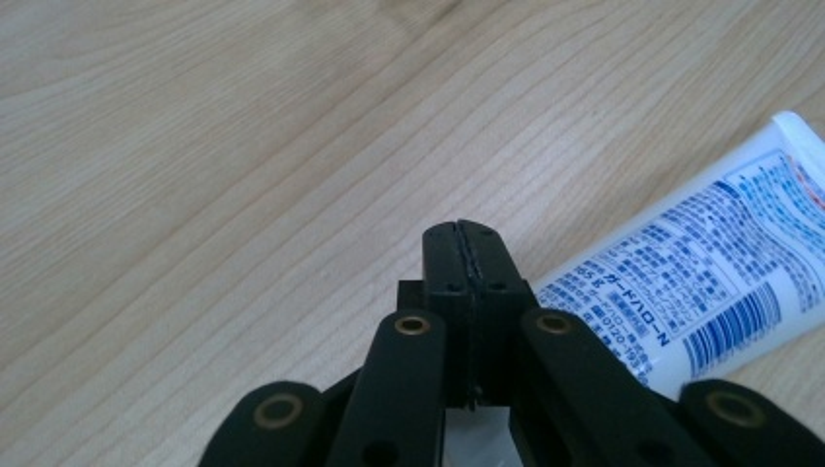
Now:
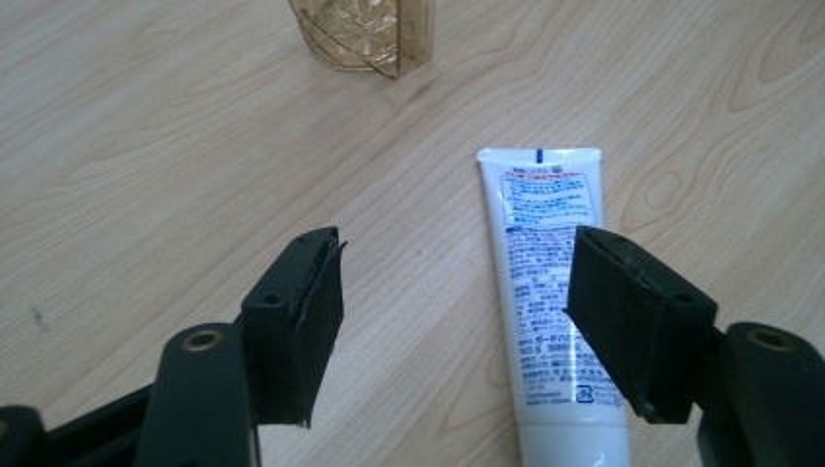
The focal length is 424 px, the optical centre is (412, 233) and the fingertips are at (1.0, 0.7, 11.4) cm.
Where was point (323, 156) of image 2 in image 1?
[313, 95]
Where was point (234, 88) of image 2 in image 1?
[189, 4]
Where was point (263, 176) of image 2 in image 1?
[226, 122]
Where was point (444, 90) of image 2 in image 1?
[481, 8]
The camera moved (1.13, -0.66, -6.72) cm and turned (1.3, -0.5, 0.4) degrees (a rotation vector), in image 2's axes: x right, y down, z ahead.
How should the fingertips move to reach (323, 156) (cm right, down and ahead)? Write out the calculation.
Same point in image 1: (313, 95)
Lens distortion: small
Corrected for the turn = (313, 95) rotated by (-1.3, 0.5, -0.4) degrees = (317, 106)
Disparity in y = 106 - 156 = -50 px
Pixels from centre = 106 - 233 = -127 px
Depth = (focal length * move down - pixels from centre * move ahead) / disparity = (424 * (-0.66) - (-127) * (-6.72)) / (-50) = (-279.84 - 853.44) / (-50) = -1133.28 / (-50) = 22.7 cm
Right of the camera = (x - centre x) * depth / focal length = (323 - 412) * 22.7 / 424 = -4.8 cm
Down from the camera = (y - centre y) * depth / focal length = (156 - 233) * 22.7 / 424 = -4.1 cm
From the fingertips = (right, down, depth) - fingertips = (-4.8, -4.1, 22.7) - (1.0, 0.7, 11.4) = (-5.8, -4.8, 11.3) cm
Would closing now pinch that exact spot? no
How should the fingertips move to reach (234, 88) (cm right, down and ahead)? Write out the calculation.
Same point in image 1: (189, 4)
Lens distortion: small
Corrected for the turn = (189, 4) rotated by (-1.3, 0.5, -0.4) degrees = (195, 19)
Disparity in y = 19 - 88 = -69 px
Pixels from centre = 19 - 233 = -214 px
Depth = (focal length * move down - pixels from centre * move ahead) / disparity = (424 * (-0.66) - (-214) * (-6.72)) / (-69) = (-279.84 - 1438.08) / (-69) = -1717.92 / (-69) = 24.9 cm
Right of the camera: about -10.6 cm
Down from the camera: about -8.6 cm
From the fingertips = (right, down, depth) - fingertips = (-10.6, -8.6, 24.9) - (1.0, 0.7, 11.4) = (-11.6, -9.3, 13.5) cm
Would closing now pinch that exact spot? no
